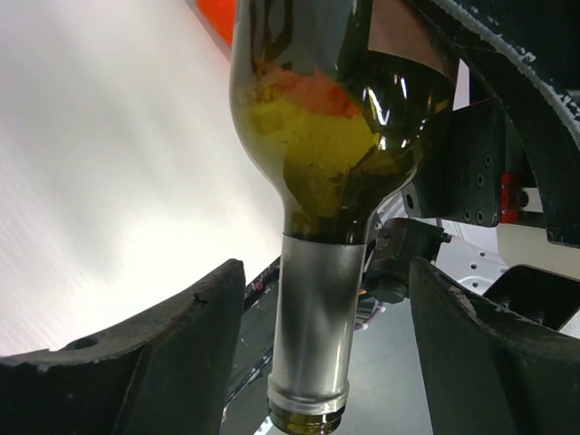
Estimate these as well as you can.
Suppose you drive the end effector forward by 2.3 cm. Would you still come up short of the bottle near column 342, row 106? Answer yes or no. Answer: no
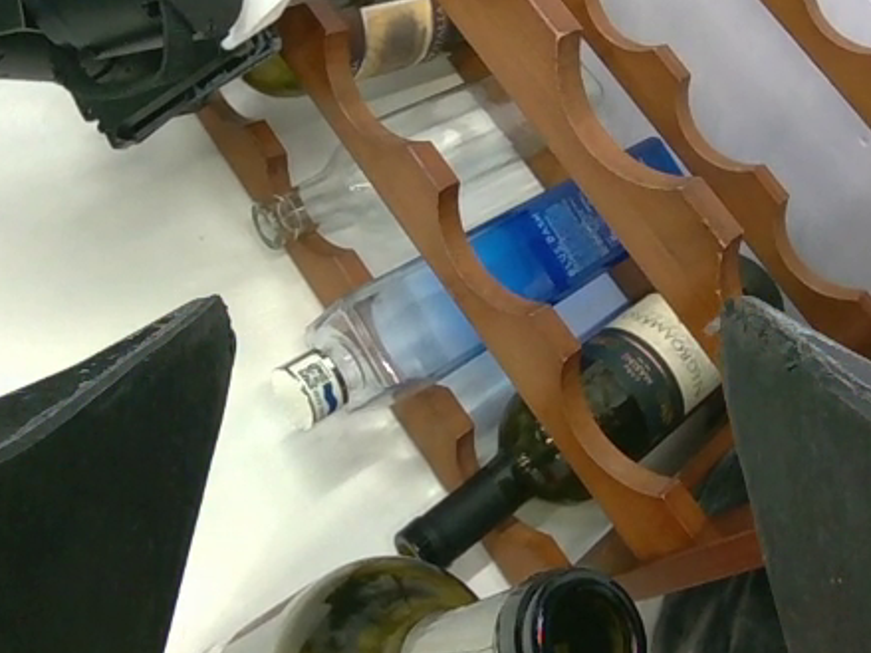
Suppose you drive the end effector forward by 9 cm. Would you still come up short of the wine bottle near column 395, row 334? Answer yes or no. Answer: yes
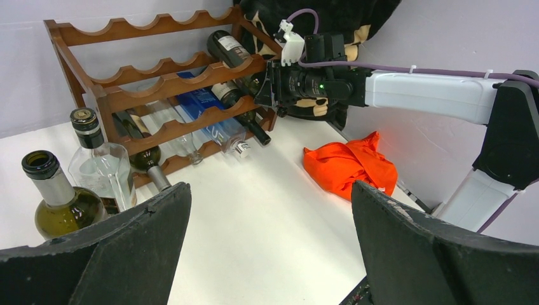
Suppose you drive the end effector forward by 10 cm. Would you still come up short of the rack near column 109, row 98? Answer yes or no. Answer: yes
